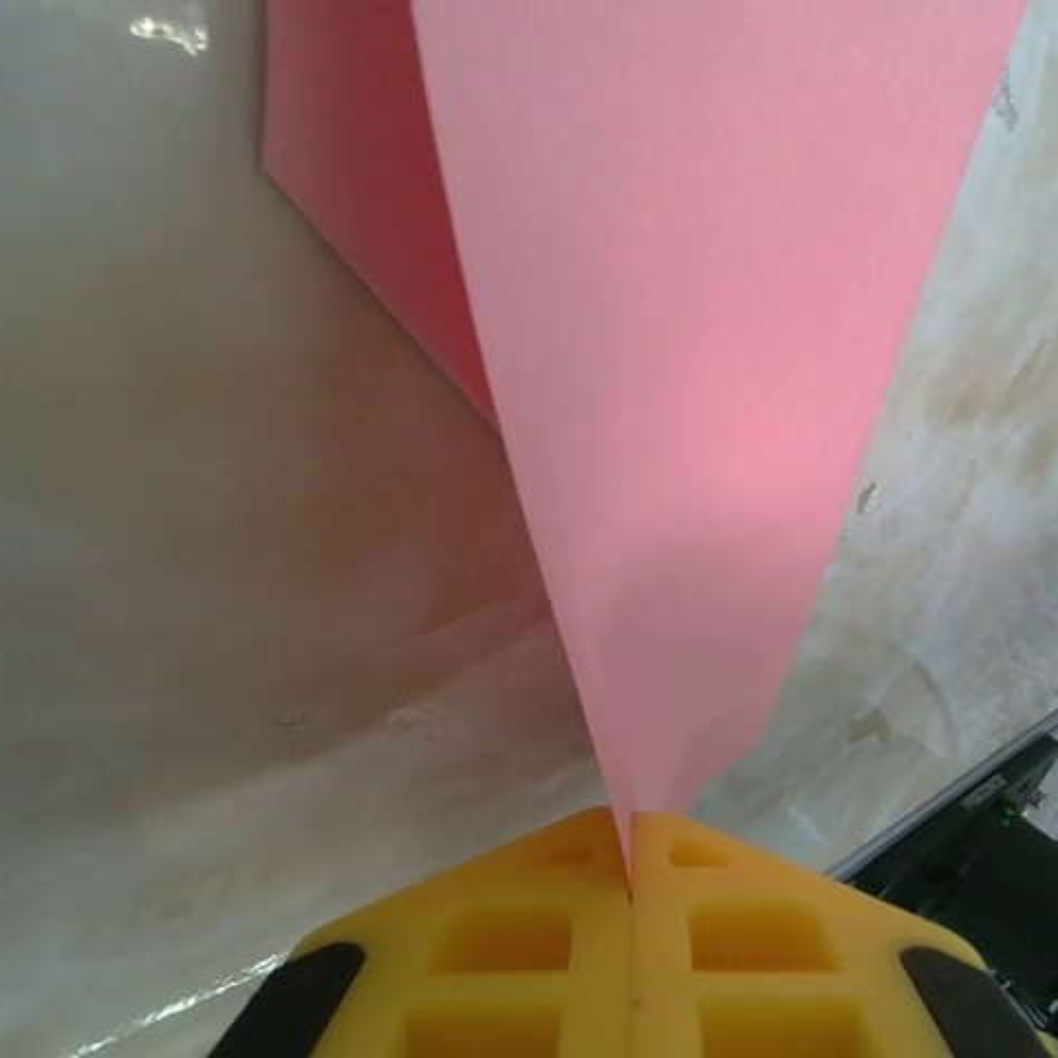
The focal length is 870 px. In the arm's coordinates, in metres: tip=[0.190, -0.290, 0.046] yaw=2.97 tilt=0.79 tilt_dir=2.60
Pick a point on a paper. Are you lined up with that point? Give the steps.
Paper: at (699, 192)
Spot straight below the gripper: (456, 679)
Error right in the image ≈ 0.032 m
Error up in the image ≈ 0.056 m
Image right, in the arm's axes = (cos(yaw), sin(yaw)) = (cos(2.97), sin(2.97)) = (-0.985, 0.171)
Image up, in the arm's axes = (-sin(yaw), cos(yaw)) = (-0.171, -0.985)
Move = error right * image right + error up * image up = 0.032 * (-0.985, 0.171) + 0.056 * (-0.171, -0.985) = (-0.041, -0.050) m
Goal = tip + move = (0.190, -0.290) + (-0.041, -0.050) = (0.149, -0.340) m
Length of the move = sqrt((-0.041)^2 + (-0.050)^2) = 0.065 m
Lined up (within 0.02 m)? 0.065 >= 0.02, so no
